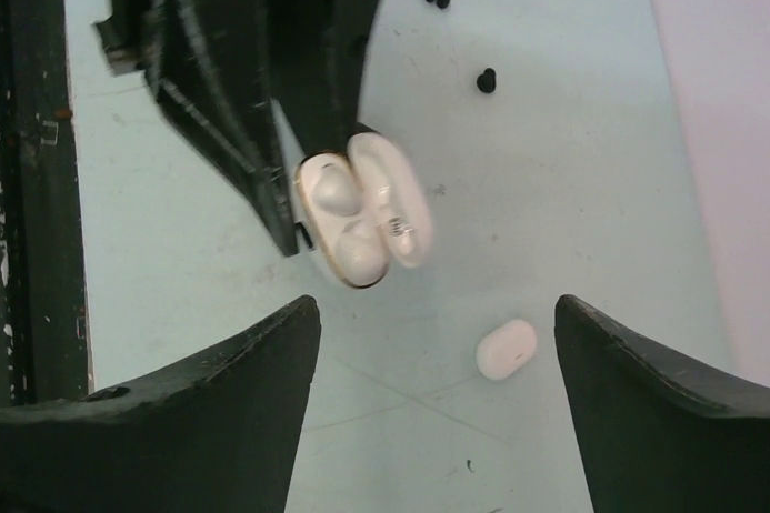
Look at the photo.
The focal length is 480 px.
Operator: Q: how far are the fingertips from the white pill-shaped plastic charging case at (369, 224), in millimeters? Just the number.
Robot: 43
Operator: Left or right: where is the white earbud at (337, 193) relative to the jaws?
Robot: left
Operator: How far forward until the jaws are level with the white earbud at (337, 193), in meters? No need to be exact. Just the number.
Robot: 0.04
